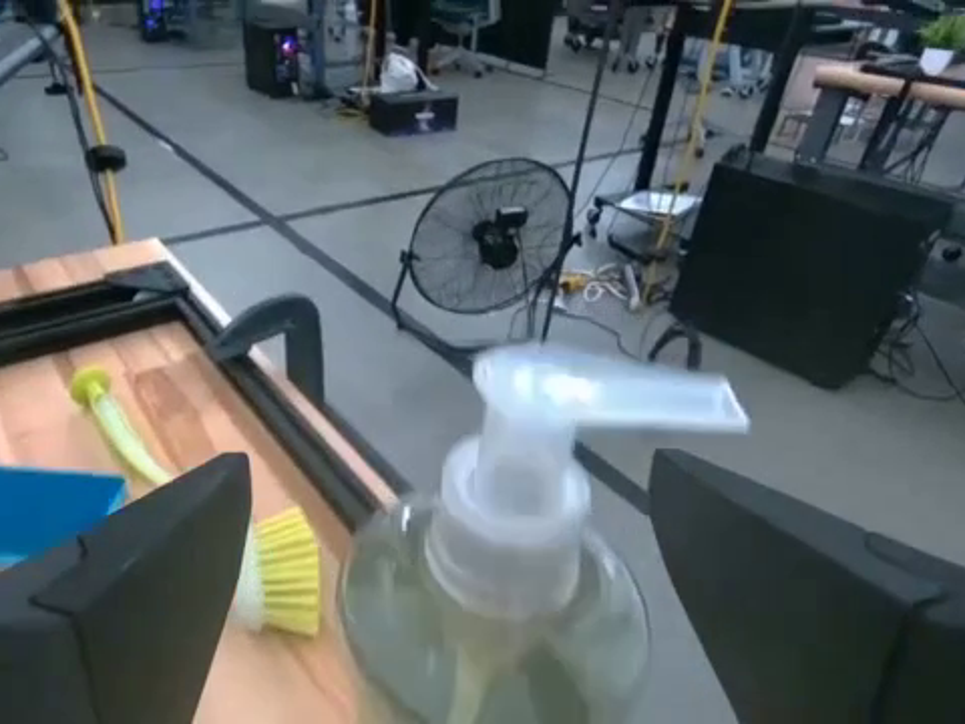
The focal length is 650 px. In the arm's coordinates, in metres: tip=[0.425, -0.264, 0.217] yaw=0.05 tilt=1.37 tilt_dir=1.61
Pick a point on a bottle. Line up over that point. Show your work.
Bottle: at (493, 616)
Spot straight below the gripper: (450, 513)
Error right in the picture: about 0.010 m
Error up in the picture: about -0.006 m
Picture right, in the arm's axes = (cos(yaw), sin(yaw)) = (cos(0.05), sin(0.05)) = (0.999, 0.050)
Picture up, in the arm's axes = (-sin(yaw), cos(yaw)) = (-0.050, 0.999)
Move = error right * picture right + error up * picture up = 0.010 * (0.999, 0.050) + (-0.006) * (-0.050, 0.999) = (0.010, -0.005) m
Target = tip + move = (0.425, -0.264) + (0.010, -0.005) = (0.435, -0.269) m
Length of the move = sqrt(0.010^2 + (-0.005)^2) = 0.011 m
Lined up before moving (within 0.02 m)? 0.011 < 0.02, so yes
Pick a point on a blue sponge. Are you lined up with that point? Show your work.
Blue sponge: at (3, 513)
Spot straight below the gripper: (450, 513)
Error right in the picture: about -0.227 m
Error up in the picture: about 0.189 m
Picture right, in the arm's axes = (cos(yaw), sin(yaw)) = (cos(0.05), sin(0.05)) = (0.999, 0.050)
Picture up, in the arm's axes = (-sin(yaw), cos(yaw)) = (-0.050, 0.999)
Move = error right * picture right + error up * picture up = -0.227 * (0.999, 0.050) + 0.189 * (-0.050, 0.999) = (-0.236, 0.177) m
Target = tip + move = (0.425, -0.264) + (-0.236, 0.177) = (0.189, -0.087) m
Length of the move = sqrt((-0.236)^2 + 0.177^2) = 0.295 m
Lined up (within 0.02 m)? 0.295 >= 0.02, so no
